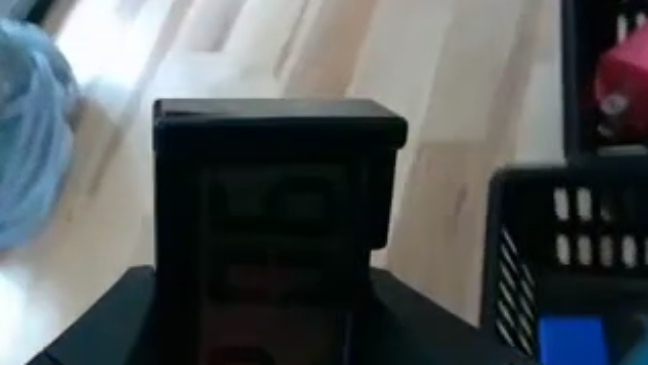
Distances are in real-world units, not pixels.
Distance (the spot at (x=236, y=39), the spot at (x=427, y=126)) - 15 centimeters
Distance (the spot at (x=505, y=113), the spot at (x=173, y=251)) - 27 centimeters
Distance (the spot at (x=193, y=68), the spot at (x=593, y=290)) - 27 centimeters
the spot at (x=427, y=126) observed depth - 35 centimeters
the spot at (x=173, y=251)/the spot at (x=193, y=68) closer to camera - the spot at (x=173, y=251)
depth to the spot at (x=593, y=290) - 28 centimeters
